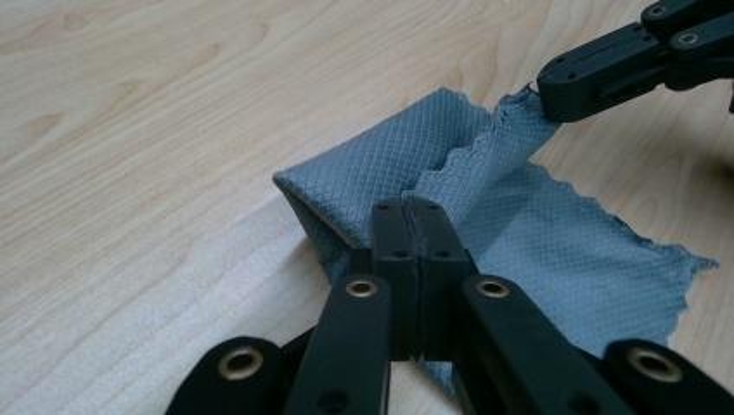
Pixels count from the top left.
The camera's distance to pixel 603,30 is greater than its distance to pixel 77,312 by 15.8 centimeters.
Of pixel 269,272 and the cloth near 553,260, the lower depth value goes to pixel 269,272.
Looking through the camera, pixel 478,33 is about 25.3 centimeters away.
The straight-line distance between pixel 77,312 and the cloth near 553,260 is 18.4 centimeters.
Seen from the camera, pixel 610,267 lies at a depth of 16.7 centimeters.
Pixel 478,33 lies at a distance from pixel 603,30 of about 11.0 centimeters.
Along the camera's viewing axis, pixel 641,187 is 19.9 centimeters out.
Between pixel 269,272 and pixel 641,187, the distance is 19.5 centimeters.
